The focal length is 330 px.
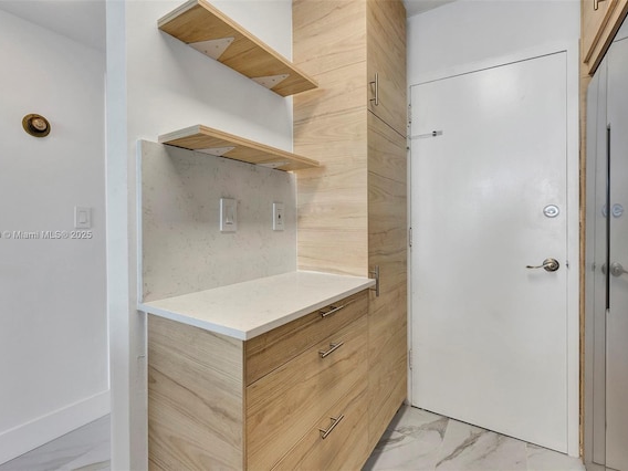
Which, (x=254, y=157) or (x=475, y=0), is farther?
(x=475, y=0)

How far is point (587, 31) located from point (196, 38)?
5.47 ft

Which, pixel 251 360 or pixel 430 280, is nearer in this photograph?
pixel 251 360

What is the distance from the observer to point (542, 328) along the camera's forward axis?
1740mm

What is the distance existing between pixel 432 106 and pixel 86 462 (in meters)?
2.63

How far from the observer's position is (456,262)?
1.93m

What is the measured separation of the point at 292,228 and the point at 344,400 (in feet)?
2.63

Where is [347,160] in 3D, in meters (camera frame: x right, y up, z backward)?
(0.15, 0.34, -1.53)

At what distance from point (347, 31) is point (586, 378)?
191 cm

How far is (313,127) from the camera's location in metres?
1.63

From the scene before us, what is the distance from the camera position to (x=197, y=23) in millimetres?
1044

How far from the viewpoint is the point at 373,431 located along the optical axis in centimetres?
153

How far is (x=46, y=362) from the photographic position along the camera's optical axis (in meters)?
1.78

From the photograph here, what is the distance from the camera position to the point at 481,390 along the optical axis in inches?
74.3

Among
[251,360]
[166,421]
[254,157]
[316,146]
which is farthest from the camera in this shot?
[316,146]

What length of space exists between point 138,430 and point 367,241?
42.8 inches

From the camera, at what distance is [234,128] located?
135cm

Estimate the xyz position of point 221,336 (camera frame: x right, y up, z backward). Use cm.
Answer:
(-23, -26, -83)

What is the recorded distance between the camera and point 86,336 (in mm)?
1966

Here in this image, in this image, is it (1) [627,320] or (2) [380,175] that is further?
(2) [380,175]

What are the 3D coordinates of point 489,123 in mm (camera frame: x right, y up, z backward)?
(945, 606, -1823)

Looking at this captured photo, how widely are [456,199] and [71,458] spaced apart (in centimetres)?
244

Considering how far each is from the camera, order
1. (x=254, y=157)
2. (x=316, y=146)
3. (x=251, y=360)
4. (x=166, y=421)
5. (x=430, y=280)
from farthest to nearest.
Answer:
(x=430, y=280) > (x=316, y=146) > (x=254, y=157) > (x=166, y=421) > (x=251, y=360)
